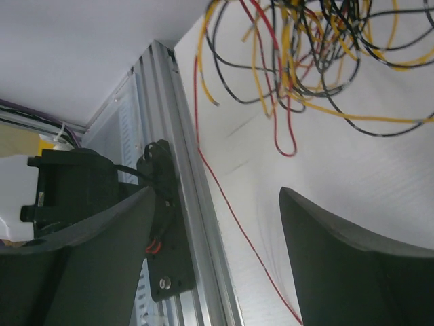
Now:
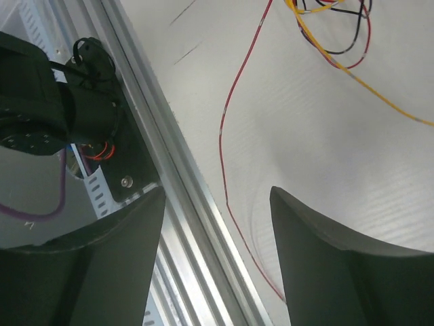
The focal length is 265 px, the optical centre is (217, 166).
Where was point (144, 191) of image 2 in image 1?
[180, 297]
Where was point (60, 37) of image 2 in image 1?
[141, 134]
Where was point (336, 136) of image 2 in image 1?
hidden
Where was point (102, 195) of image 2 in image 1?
[146, 286]
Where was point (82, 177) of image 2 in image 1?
hidden
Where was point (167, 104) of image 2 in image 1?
[216, 211]
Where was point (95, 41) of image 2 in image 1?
[163, 144]
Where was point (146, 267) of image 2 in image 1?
on the gripper
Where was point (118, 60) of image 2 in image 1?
[180, 161]
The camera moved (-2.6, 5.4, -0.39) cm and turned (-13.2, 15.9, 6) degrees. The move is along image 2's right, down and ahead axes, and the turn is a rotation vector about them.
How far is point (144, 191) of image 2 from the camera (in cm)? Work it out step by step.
In image 1: (180, 297)
Lens distortion: small
Without the rotation = (180, 297) rotated by (13.2, -15.9, -6) degrees = (118, 241)
Shift in y = 241 - 191 = 50 px
Pixels from centre = 241 - 166 = 75 px
Depth = (focal length · move down - pixels from centre · move ahead) / shift = (265 · 5.4 - 75 · (-0.39)) / 50 = (1431 - (-29.25)) / 50 = 1460.25 / 50 = 29.2 cm
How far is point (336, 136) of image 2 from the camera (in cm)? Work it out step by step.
In image 1: hidden, so can't triangulate
Depth by eye ≈ 21.3 cm
